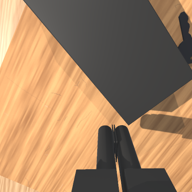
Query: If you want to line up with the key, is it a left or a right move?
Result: right
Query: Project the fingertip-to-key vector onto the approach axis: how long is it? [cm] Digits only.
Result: 4.4
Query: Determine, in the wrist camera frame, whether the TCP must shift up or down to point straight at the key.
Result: up
